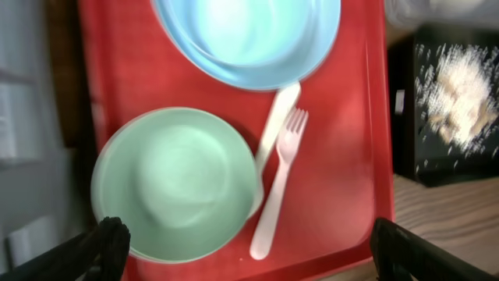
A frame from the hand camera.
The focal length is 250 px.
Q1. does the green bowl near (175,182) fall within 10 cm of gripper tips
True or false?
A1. false

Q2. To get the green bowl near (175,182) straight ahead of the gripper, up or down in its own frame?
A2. down

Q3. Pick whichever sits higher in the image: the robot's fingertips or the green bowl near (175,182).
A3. the green bowl near (175,182)

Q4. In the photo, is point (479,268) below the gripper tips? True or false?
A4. true

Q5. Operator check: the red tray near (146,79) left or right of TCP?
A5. left

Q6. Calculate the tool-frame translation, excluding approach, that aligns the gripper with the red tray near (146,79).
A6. 9.2 cm left, then 2.3 cm up

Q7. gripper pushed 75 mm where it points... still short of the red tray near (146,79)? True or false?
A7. true

